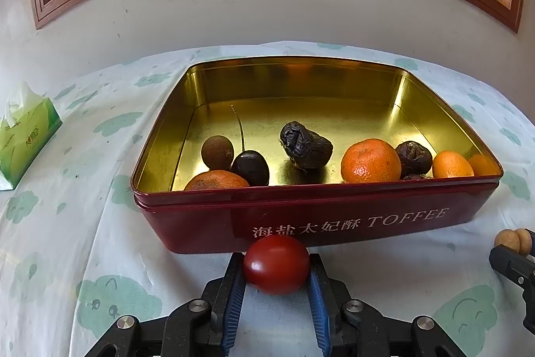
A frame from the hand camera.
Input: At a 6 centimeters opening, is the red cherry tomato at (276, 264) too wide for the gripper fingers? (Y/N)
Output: N
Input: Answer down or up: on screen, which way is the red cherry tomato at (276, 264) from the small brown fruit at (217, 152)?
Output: down
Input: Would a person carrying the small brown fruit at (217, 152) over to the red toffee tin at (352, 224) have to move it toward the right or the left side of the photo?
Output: right
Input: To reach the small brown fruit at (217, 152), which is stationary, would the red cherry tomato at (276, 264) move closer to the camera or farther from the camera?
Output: farther
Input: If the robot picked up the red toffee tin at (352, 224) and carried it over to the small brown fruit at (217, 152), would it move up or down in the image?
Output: up
